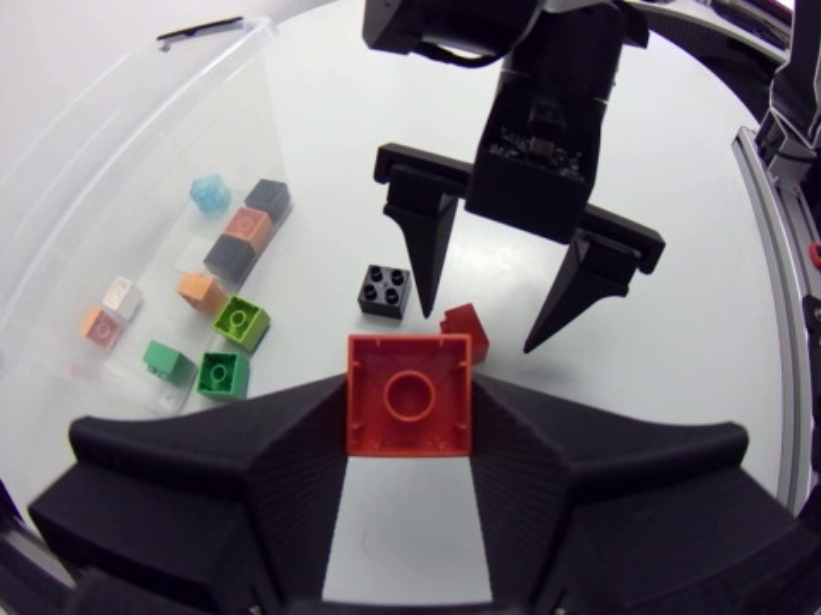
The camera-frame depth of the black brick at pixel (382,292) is 28 cm.
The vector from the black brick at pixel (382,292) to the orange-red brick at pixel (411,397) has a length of 18 cm.
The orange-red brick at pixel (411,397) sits 10 cm from the camera.
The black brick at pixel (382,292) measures 3 cm across.
